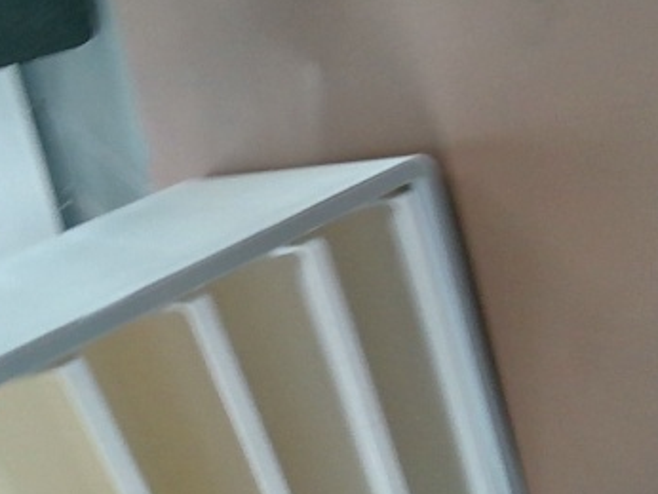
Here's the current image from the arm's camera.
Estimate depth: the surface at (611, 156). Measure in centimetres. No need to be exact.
Approximately 33cm.
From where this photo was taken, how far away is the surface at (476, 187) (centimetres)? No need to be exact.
Approximately 41cm.
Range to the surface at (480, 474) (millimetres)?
Approximately 461mm.
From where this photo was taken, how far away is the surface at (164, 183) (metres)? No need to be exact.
Approximately 0.80m.
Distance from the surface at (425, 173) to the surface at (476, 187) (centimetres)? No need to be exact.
Approximately 3cm.
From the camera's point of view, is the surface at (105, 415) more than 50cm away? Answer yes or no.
No.
